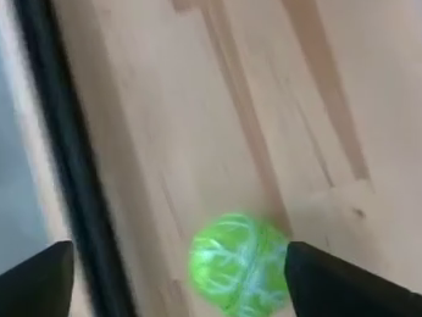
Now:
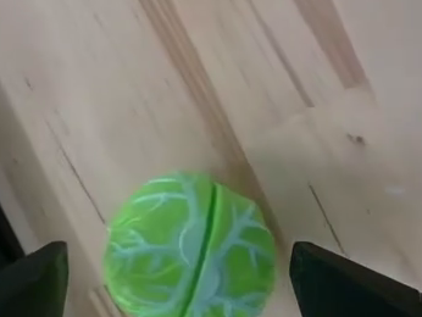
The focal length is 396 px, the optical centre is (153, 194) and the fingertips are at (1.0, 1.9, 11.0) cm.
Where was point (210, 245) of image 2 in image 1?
[257, 256]
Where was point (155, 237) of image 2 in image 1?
[228, 246]
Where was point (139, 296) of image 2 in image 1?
[211, 279]
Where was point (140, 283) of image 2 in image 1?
[214, 271]
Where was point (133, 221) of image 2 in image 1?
[215, 235]
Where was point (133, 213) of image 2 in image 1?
[216, 231]
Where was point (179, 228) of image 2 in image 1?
[242, 244]
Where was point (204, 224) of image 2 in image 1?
[255, 244]
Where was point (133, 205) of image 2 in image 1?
[217, 226]
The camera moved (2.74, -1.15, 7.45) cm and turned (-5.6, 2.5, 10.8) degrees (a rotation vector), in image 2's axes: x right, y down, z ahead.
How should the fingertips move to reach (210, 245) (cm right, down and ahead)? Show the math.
In image 1: (257, 256)
Lens distortion: small
Without the rotation = (257, 256) rotated by (5.6, -2.5, -10.8) degrees = (244, 198)
Shift in y = 198 - 245 = -47 px
Pixels from centre = 198 - 194 = 4 px
Depth = (focal length * move down - pixels from centre * move ahead) / shift = (396 * (-1.15) - 4 * 7.45) / (-47) = (-455.4 - 29.8) / (-47) = -485.2 / (-47) = 10.3 cm
Right of the camera = (x - centre x) * depth / focal length = (210 - 153) * 10.3 / 396 = 1.5 cm
Down from the camera = (y - centre y) * depth / focal length = (245 - 194) * 10.3 / 396 = 1.3 cm
Offset = (right, down, depth) - fingertips = (1.5, 1.3, 10.3) - (1.0, 1.9, 11.0) = (0.5, -0.6, -0.7) cm
Between the fingers? yes
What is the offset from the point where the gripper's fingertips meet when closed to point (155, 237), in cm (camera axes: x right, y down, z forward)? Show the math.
In image 1: (228, 246)
Lens distortion: small
Without the rotation = (228, 246) rotated by (5.6, -2.5, -10.8) degrees = (215, 194)
Shift in x = 215 - 155 = 60 px
Pixels from centre = 215 - 153 = 62 px
Depth = (focal length * move right - pixels from centre * move ahead) / shift = (396 * 2.74 - 62 * 7.45) / 60 = (1085.04 - 461.9) / 60 = 623.14 / 60 = 10.4 cm
Right of the camera = (x - centre x) * depth / focal length = (155 - 153) * 10.4 / 396 = 0.1 cm
Down from the camera = (y - centre y) * depth / focal length = (237 - 194) * 10.4 / 396 = 1.1 cm
Offset = (right, down, depth) - fingertips = (0.1, 1.1, 10.4) - (1.0, 1.9, 11.0) = (-0.9, -0.8, -0.6) cm
Between the fingers? yes
